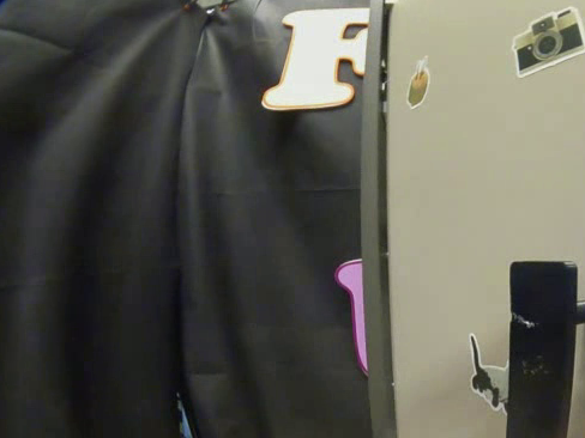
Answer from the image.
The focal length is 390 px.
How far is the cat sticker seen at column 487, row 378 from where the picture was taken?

Roughly 17.2 cm.

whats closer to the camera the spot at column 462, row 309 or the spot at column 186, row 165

The spot at column 462, row 309.

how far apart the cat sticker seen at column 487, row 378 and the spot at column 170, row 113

Roughly 76.4 cm.

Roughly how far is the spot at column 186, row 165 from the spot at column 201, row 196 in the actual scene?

Roughly 8.3 cm.

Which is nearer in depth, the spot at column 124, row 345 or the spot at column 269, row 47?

The spot at column 124, row 345.

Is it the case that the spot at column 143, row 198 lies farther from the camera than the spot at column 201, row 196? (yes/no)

No.

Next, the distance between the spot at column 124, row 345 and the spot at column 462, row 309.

Roughly 54.7 cm.

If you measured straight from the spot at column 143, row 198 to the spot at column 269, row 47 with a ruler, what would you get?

Roughly 44.8 cm.

